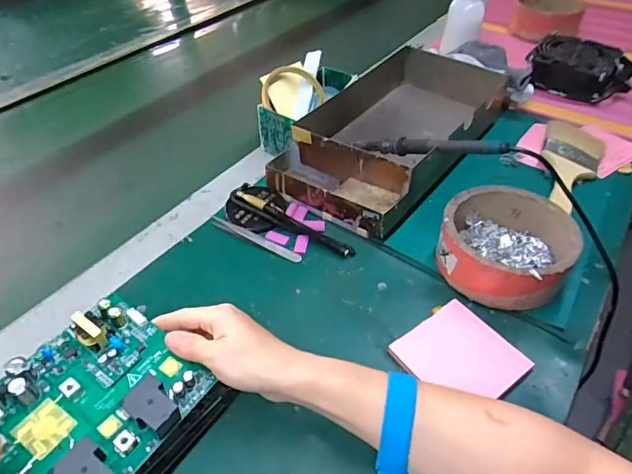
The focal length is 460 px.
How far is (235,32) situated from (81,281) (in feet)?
3.698

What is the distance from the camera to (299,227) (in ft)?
1.627

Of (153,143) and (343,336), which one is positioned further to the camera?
(153,143)

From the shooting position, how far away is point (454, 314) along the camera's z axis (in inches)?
16.54

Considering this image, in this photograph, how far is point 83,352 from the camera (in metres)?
0.331

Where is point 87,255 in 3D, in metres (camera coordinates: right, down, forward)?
(-0.269, 0.022, 0.541)

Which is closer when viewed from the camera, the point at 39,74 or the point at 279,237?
the point at 279,237

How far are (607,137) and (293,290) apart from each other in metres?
0.483

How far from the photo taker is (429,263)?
1.538ft

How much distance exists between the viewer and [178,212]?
53.0 centimetres

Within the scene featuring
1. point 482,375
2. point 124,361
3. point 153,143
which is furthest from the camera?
point 153,143

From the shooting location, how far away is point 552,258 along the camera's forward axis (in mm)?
454

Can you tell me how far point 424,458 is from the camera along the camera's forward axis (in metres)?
0.298

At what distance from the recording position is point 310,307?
43.8cm

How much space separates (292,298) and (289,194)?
0.445 feet

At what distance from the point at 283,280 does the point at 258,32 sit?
1.114m

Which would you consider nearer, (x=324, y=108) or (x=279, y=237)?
(x=279, y=237)

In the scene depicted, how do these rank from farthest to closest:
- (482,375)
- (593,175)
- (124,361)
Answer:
(593,175) → (482,375) → (124,361)

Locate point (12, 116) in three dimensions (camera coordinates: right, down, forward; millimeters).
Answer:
(-463, -183, 699)

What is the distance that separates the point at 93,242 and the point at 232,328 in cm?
31.7

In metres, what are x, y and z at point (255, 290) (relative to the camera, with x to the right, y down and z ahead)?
(-0.060, 0.053, 0.452)

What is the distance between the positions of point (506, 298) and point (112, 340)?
1.082ft

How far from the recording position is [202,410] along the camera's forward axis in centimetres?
33.9
